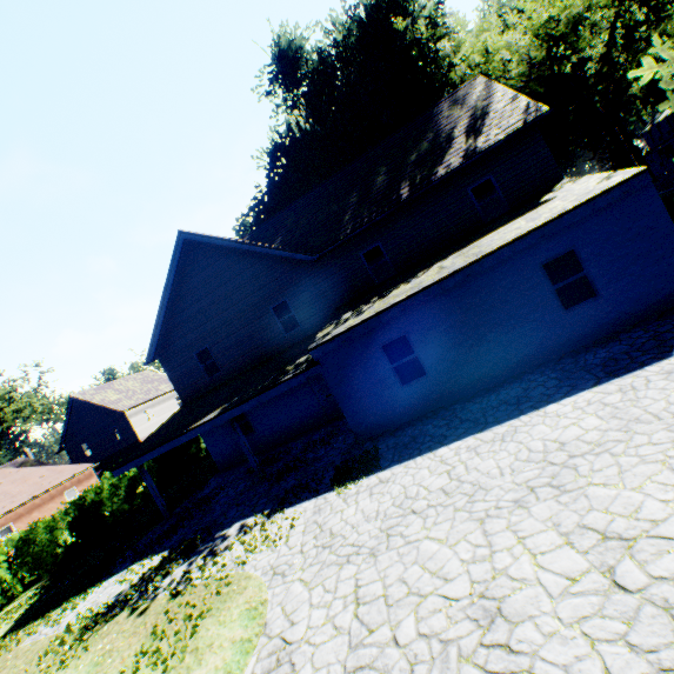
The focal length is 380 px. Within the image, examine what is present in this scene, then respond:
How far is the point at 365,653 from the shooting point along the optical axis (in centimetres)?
450

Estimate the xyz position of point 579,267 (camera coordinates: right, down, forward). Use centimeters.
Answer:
(660, -190, 1003)

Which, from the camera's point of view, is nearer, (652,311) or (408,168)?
(652,311)

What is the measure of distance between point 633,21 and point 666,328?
1811 cm

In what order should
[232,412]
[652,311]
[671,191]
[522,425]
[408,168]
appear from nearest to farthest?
[522,425] → [652,311] → [232,412] → [408,168] → [671,191]

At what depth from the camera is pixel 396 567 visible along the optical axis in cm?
563

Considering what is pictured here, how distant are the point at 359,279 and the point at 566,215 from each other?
855 centimetres

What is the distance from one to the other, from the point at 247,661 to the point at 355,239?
14155 mm

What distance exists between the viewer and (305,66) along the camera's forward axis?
30652 mm

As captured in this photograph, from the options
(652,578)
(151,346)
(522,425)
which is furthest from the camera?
(151,346)

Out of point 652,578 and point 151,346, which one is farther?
point 151,346

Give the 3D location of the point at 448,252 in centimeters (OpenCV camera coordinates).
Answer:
(409, -311, 1360)

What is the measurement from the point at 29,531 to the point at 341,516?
58.8 feet

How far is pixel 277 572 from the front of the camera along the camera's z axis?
7320mm

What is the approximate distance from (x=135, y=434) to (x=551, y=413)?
4346cm

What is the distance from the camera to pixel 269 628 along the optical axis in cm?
586

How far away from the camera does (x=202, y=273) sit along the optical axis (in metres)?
18.6

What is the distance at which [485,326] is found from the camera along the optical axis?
10.7 m

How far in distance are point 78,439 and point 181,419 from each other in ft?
119

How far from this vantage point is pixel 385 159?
730 inches

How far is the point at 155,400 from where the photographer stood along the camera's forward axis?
148 feet

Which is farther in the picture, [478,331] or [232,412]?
[232,412]

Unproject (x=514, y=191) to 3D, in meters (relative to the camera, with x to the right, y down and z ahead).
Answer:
(6.87, -5.64, 14.27)
